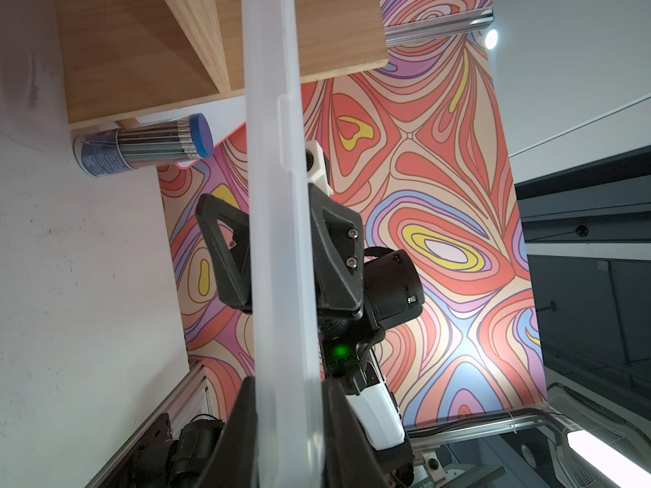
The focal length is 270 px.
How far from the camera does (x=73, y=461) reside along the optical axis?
1.067 ft

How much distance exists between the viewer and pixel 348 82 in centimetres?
75.1

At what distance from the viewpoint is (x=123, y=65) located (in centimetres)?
31.2

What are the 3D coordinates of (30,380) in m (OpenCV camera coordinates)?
(-0.341, 0.147, 0.287)

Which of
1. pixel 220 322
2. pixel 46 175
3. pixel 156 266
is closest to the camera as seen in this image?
pixel 46 175

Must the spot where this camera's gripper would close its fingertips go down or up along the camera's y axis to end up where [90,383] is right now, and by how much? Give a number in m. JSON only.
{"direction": "down", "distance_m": 0.138}

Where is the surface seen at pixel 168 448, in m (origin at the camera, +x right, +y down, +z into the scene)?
(-0.257, 0.312, 0.427)

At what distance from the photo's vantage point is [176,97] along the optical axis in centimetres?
31.7

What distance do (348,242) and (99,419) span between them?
0.457 m

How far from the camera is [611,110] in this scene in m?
1.588

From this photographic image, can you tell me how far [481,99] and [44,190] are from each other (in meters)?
0.966

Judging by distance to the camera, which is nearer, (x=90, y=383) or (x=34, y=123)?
(x=34, y=123)

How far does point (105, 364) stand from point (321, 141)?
25.55 inches

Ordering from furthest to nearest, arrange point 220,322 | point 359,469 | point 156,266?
1. point 220,322
2. point 156,266
3. point 359,469

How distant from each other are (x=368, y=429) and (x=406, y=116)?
0.706 metres

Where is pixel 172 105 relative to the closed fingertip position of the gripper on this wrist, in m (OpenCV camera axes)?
(-0.183, -0.211, 0.227)

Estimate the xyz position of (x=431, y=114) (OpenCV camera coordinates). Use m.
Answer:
(0.283, -0.331, 0.767)

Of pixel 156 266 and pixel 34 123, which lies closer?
pixel 34 123

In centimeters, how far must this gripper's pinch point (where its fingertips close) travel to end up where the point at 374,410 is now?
25.4

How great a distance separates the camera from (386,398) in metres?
0.313

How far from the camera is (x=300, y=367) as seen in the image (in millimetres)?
71

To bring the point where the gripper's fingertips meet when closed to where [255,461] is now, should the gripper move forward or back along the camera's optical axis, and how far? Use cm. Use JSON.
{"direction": "back", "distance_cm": 2.9}

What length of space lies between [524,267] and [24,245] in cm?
101.9

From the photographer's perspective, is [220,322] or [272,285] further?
[220,322]

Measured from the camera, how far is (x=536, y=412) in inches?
30.73

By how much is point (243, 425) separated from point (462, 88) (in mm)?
919

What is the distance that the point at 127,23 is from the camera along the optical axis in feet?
1.023
